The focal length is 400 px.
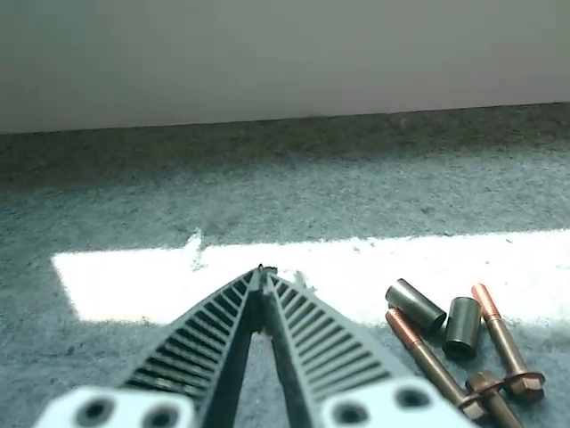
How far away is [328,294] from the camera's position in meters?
0.267

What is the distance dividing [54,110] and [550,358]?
50.9cm

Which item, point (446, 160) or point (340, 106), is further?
point (340, 106)

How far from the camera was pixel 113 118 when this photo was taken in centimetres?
46.3

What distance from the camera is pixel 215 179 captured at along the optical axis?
0.378m

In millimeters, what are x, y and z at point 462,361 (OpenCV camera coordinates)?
(99, 83, 226)

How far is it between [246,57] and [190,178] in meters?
0.144

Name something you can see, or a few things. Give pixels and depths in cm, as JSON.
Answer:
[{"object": "bolt", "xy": [505, 339], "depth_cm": 22.5}]

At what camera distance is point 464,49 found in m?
0.417

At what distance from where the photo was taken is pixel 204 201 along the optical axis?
35.3cm

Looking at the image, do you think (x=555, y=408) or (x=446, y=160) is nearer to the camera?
(x=555, y=408)

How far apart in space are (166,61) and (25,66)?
15.1cm

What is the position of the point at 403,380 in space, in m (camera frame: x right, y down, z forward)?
(0.023, 0.032, 0.078)

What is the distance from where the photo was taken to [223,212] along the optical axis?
1.111 ft

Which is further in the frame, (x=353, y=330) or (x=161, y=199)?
(x=161, y=199)

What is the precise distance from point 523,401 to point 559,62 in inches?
14.81

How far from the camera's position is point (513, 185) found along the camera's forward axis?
1.132ft

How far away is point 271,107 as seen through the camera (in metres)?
0.455
